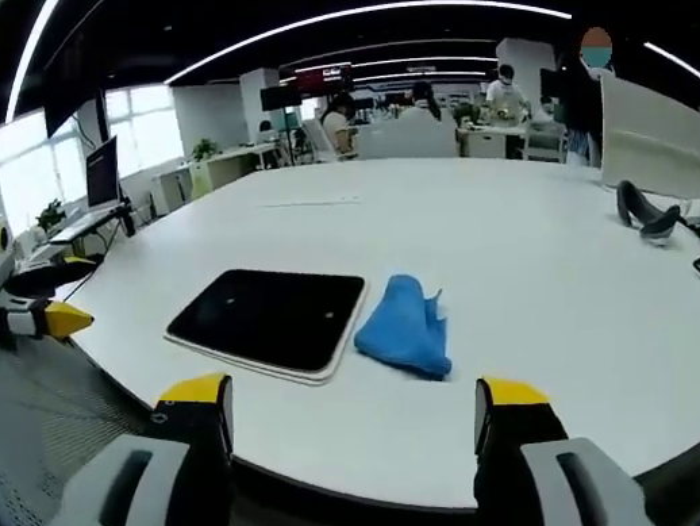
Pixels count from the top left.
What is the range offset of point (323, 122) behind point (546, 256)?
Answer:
174.5 centimeters
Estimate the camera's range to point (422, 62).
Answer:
482.6 centimeters
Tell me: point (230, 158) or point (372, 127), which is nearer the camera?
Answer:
point (372, 127)
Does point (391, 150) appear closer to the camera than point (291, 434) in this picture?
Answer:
no
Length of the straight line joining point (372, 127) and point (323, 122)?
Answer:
113.0 centimeters
